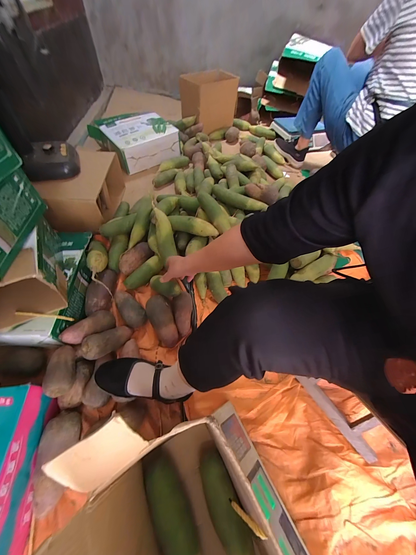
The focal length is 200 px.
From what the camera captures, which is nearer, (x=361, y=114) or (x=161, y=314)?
(x=161, y=314)

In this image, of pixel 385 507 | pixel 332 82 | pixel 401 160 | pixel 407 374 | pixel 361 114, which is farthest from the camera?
pixel 332 82

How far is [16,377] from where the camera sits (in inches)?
20.03

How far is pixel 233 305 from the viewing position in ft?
0.819

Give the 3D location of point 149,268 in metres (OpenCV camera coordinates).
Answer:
(-0.214, -0.032, 0.720)

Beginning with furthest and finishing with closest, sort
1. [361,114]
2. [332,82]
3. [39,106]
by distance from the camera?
[332,82] → [361,114] → [39,106]

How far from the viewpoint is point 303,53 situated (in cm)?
142.4

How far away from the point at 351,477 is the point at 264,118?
6.991ft

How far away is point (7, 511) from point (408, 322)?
68.4cm

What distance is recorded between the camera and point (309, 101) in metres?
1.069

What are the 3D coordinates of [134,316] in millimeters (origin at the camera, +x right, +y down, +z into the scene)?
(-229, 120, 614)

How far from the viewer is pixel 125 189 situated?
107.4 centimetres

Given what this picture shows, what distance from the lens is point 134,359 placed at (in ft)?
1.681

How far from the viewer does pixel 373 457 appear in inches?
19.45

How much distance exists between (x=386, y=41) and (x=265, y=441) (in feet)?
5.121

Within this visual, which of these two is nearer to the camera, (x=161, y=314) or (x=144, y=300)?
(x=161, y=314)

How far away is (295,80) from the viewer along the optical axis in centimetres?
152.4

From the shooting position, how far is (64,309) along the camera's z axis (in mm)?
530

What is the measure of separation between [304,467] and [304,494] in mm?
47

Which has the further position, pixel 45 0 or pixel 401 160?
pixel 45 0

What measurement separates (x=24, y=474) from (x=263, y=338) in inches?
22.55

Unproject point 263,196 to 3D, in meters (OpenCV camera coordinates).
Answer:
(0.228, -0.331, 0.817)

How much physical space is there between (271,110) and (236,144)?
0.519 m
